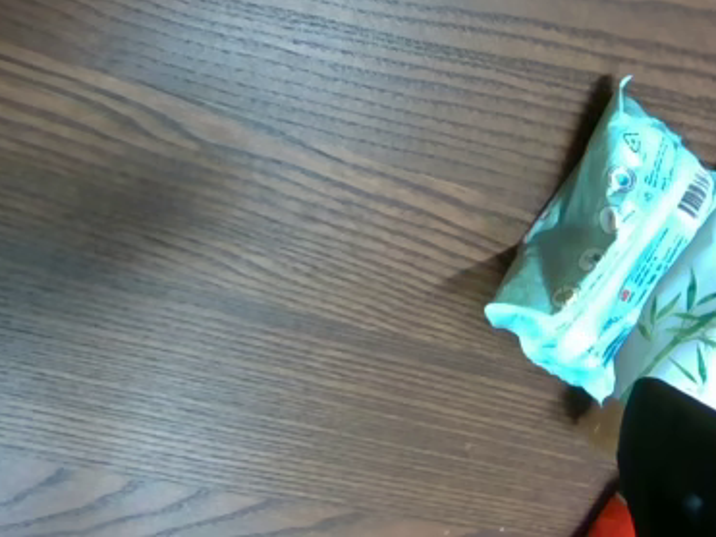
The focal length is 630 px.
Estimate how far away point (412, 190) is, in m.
0.271
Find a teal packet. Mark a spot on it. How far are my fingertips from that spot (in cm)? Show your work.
Where the fingertips would meet: at (276, 413), depth: about 9.5 cm
Teal packet: at (637, 197), depth: about 26.3 cm
Forward = object depth - fingertip depth = 26.3 - 9.5 = 16.8 cm
Right of the fingertips: about 15.1 cm
Down from the fingertips: about -3.1 cm
Straight-line distance = sqrt(forward^2 + right^2 + down^2) = sqrt(16.8^2 + 15.1^2 + (-3.1)^2) = 22.8 cm
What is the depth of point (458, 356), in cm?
29.6
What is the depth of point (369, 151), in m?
0.262
